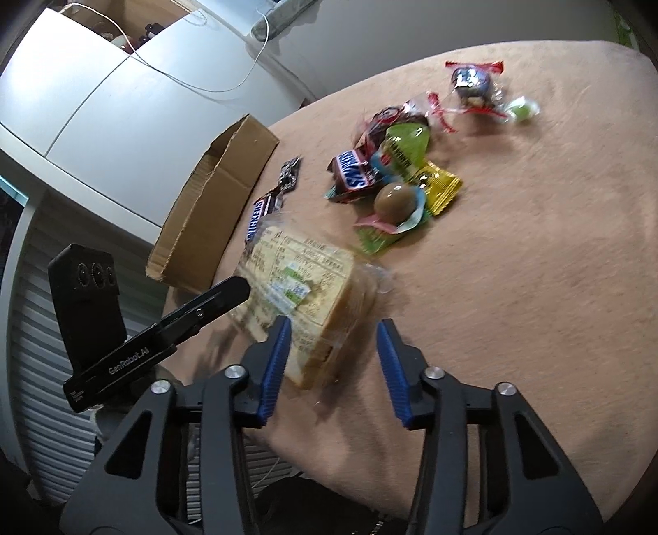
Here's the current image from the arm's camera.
Q1. nearer the camera? the round wrapped snack at pixel (473, 87) or the open cardboard box at pixel (214, 198)
A1. The round wrapped snack

Q2. Measure how far the round wrapped snack at pixel (473, 87) and the spot at (462, 132) are from each other. Report lengths in cm.
A2. 3.9cm

Q3. Can you tell how far the spot at (156, 338) is from the camera (cm)?
A3. 10.9cm

Q4. Which of the spot at (302, 351) and the spot at (255, 375) is at the greater distance from the camera?
A4. The spot at (302, 351)

Q5. camera to the spot at (462, 132) longer than camera to the spot at (506, 201)?
A5. Yes

Q6. What's the spatial distance between the open cardboard box at pixel (214, 198) and the spot at (320, 378) (cm)?
A6. 24.1cm

Q7. Give me the depth of the spot at (320, 378). Report lengths in cm.
A7. 12.8cm

